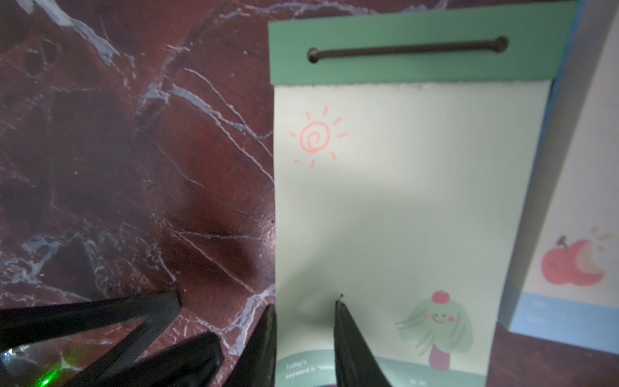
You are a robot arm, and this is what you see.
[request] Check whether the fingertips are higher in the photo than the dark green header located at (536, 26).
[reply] No.
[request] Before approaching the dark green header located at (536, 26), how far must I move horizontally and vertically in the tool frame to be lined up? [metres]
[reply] Shift 0.070 m to the right and 0.100 m up.
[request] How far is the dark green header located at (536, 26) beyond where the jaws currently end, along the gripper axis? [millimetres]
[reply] Around 18 mm to go.
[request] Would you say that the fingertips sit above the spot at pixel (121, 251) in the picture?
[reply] No.
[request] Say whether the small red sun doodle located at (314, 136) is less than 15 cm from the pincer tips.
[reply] Yes
